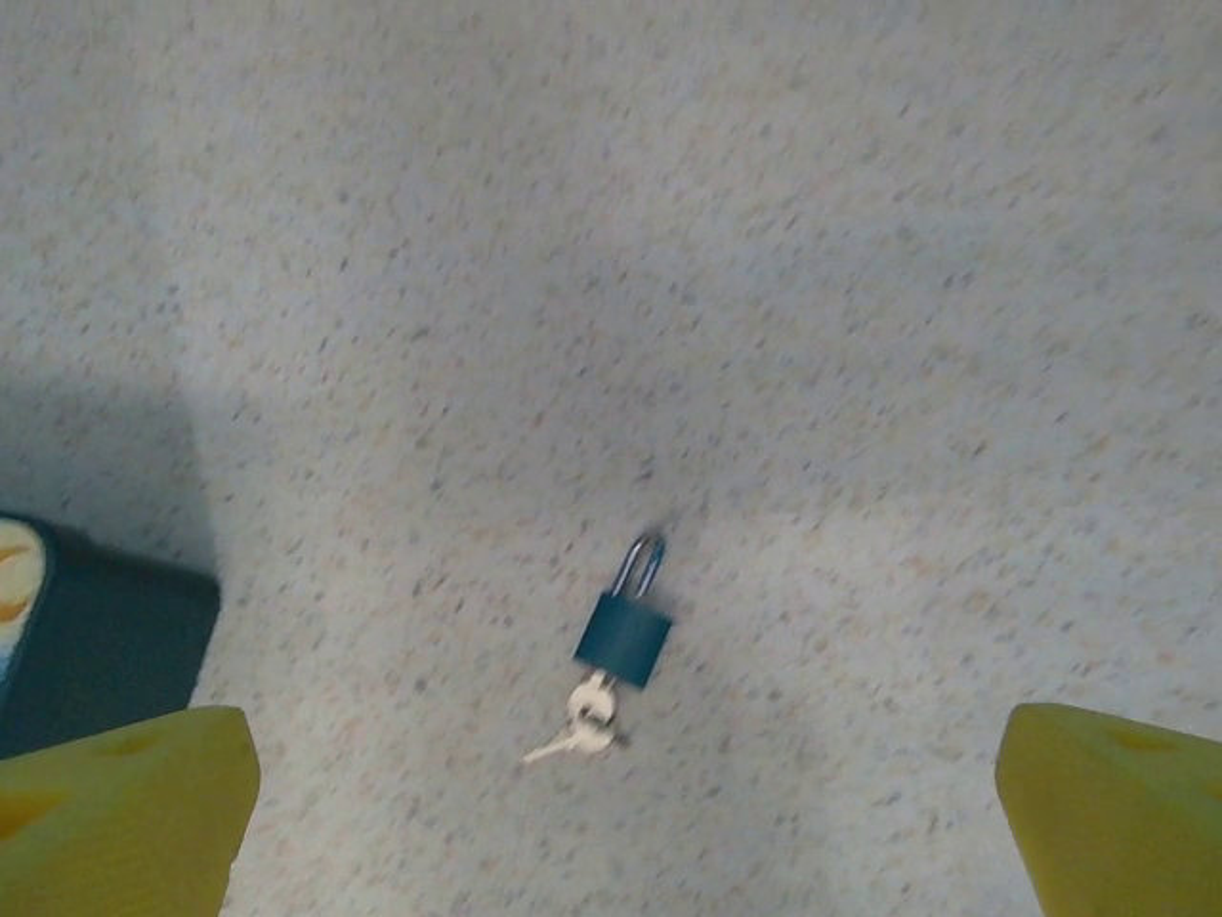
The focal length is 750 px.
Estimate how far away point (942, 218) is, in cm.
27.7
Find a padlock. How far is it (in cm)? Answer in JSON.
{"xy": [625, 637], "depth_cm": 23.2}
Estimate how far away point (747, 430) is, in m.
0.260
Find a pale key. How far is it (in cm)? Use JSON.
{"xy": [596, 703], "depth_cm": 23.7}
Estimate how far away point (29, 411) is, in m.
0.290
